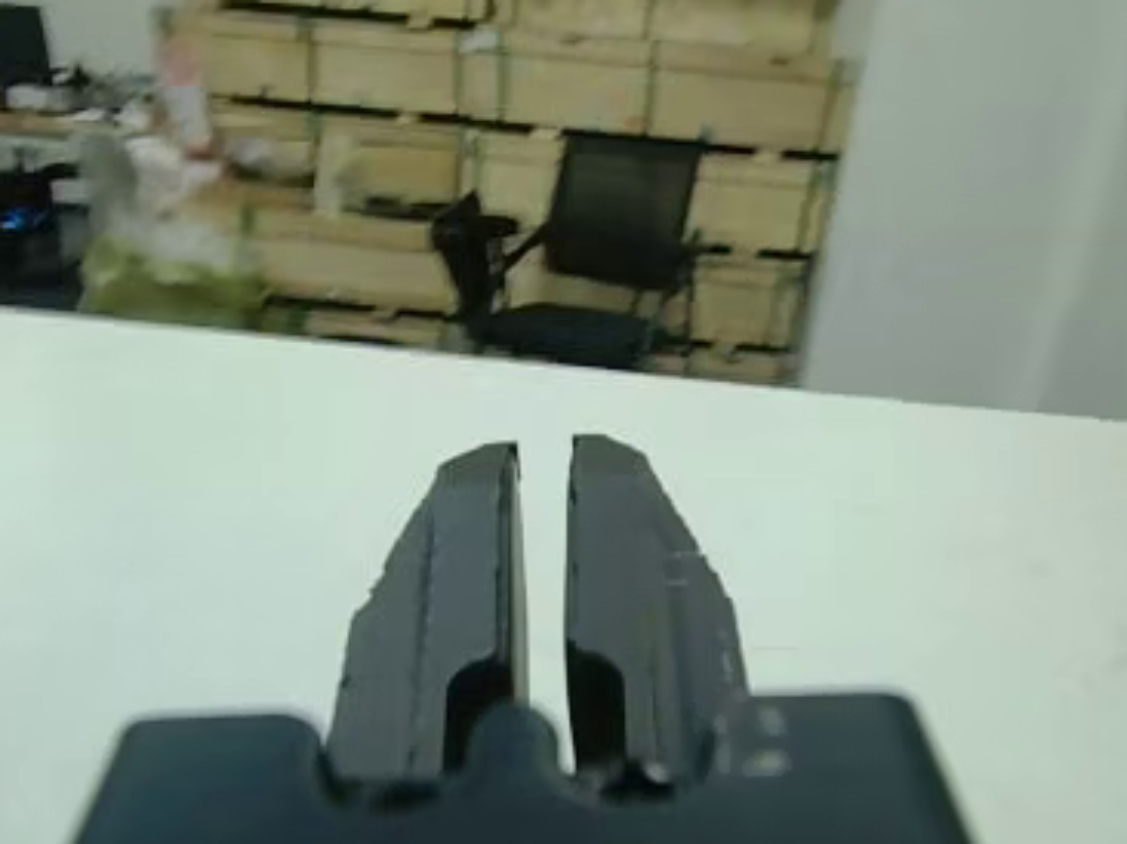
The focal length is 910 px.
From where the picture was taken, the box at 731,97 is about eight feet away.
